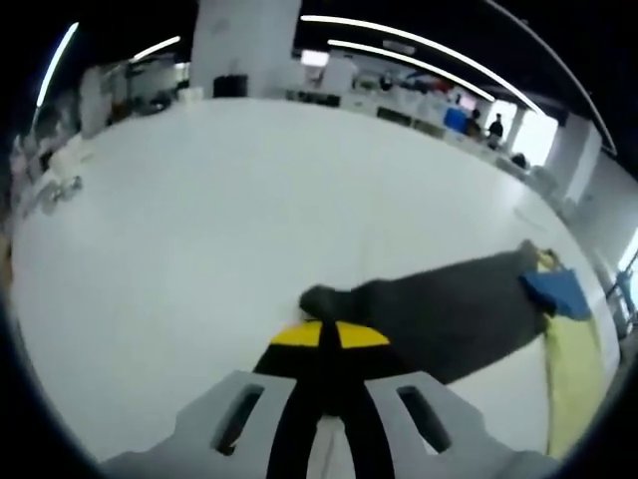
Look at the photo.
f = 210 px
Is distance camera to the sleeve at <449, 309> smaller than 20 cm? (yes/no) yes
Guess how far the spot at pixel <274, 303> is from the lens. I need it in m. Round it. approximately 0.14 m
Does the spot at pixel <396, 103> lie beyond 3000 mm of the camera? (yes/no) no
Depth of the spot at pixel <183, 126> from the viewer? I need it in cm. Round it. approximately 43 cm
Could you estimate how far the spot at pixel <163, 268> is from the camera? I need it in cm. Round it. approximately 13 cm
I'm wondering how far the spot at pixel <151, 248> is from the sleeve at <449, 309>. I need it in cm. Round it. approximately 27 cm
